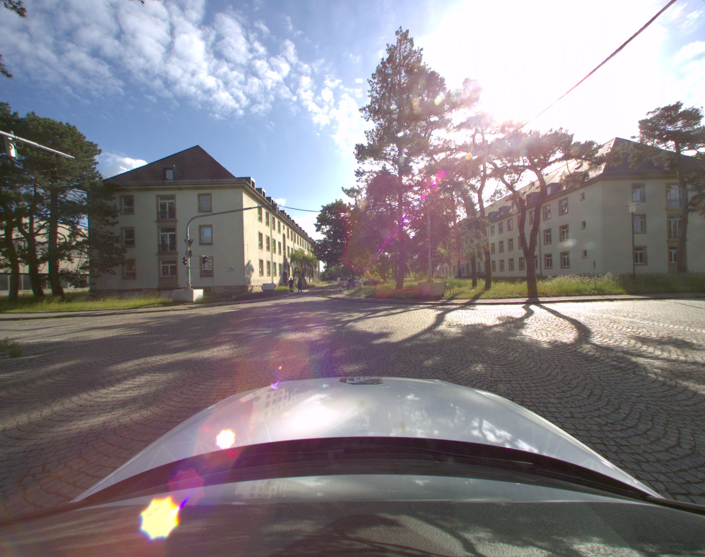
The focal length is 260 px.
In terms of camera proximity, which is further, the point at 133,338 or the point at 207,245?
the point at 207,245

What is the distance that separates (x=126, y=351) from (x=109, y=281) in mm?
31110

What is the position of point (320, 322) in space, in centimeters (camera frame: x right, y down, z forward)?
(-130, 156, 922)

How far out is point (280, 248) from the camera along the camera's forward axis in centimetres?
4358

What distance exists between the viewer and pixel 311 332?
7.68m

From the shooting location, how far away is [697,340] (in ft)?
18.9

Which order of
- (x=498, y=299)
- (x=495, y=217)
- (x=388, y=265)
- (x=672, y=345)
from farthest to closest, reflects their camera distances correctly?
(x=388, y=265) > (x=495, y=217) > (x=498, y=299) > (x=672, y=345)

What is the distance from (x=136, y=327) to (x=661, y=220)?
4725cm

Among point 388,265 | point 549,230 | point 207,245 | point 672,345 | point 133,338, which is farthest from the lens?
point 388,265

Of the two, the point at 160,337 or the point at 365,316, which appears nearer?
the point at 160,337

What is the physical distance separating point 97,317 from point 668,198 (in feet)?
170

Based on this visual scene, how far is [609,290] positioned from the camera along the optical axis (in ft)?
53.8

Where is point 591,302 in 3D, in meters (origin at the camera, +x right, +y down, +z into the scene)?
(11.80, 1.26, 13.32)

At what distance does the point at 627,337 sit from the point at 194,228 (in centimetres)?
3354

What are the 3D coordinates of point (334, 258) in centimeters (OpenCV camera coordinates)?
(-315, -256, 3682)

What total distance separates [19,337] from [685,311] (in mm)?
22617

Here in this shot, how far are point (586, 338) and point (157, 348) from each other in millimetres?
10074

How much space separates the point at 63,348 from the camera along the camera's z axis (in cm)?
671

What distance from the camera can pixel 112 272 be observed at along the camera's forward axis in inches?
1121

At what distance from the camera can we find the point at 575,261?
33.4 metres

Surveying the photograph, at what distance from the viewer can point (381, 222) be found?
21119 millimetres

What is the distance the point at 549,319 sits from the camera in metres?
8.49

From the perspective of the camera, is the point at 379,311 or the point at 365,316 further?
the point at 379,311
